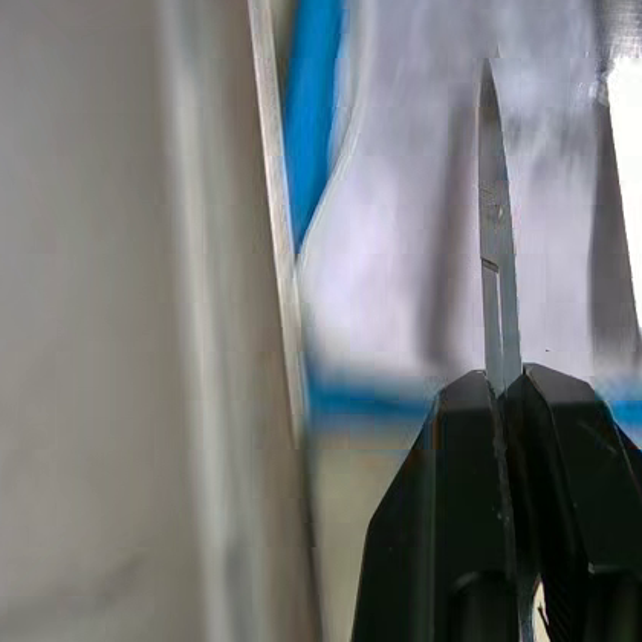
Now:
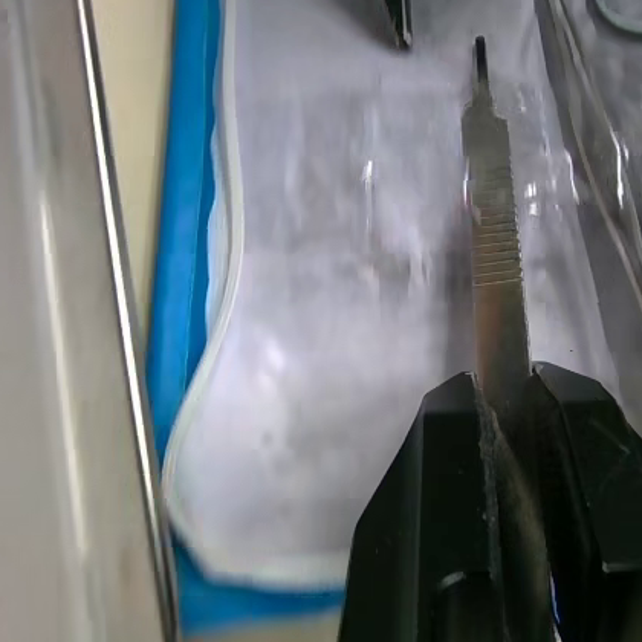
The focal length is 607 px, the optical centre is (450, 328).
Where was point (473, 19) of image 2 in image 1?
out of view
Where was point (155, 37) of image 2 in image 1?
out of view
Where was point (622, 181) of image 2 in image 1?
out of view
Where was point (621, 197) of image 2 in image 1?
out of view
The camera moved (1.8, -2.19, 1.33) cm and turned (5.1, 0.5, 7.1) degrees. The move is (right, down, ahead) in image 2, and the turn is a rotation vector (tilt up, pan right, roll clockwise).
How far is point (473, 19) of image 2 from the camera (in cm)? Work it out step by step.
In image 1: out of view, so can't triangulate
Depth by eye: about 14.7 cm
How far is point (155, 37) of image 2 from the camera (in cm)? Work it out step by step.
In image 1: out of view, so can't triangulate
Depth by eye: about 15.2 cm
